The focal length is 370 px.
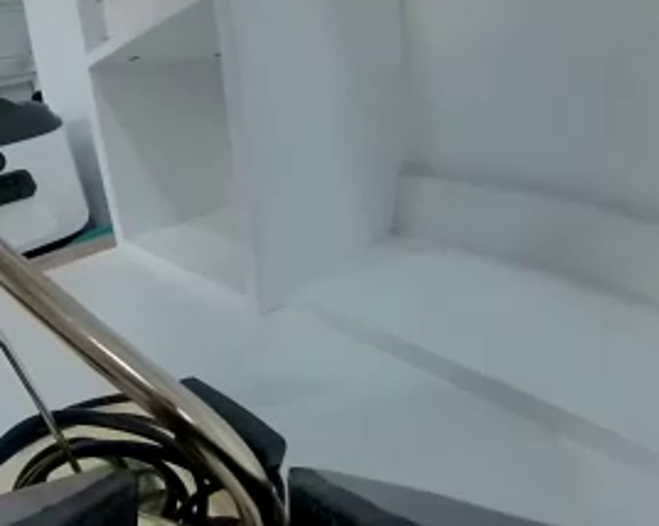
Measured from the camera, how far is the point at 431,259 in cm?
39.8

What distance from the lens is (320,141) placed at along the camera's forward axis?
1.049 ft

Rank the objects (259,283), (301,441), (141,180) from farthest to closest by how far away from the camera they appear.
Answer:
1. (141,180)
2. (259,283)
3. (301,441)

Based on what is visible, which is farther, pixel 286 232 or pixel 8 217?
pixel 8 217

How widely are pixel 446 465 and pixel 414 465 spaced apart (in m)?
0.016

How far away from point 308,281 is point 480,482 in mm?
224

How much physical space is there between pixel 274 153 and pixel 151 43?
19.6cm

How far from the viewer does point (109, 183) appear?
42.2 cm

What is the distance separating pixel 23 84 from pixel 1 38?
0.676m

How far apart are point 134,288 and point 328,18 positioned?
31.8cm

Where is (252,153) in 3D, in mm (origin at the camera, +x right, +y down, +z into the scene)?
(-54, -81, 263)

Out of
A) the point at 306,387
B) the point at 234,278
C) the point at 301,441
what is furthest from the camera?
the point at 234,278

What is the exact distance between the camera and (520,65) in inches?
13.45

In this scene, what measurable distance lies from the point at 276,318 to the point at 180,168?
316mm

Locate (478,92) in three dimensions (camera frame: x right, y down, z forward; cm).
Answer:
(15.7, -17.2, 37.5)

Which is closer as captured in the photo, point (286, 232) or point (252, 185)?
point (252, 185)

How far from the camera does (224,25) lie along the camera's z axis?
0.738 ft

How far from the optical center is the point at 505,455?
183 millimetres

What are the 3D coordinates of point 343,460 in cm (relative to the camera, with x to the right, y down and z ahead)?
(1.1, 10.0, 17.9)

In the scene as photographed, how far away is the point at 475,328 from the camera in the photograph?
287mm

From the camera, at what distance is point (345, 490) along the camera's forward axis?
8.7cm

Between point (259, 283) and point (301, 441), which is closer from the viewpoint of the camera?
point (301, 441)

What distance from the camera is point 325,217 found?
1.154 feet
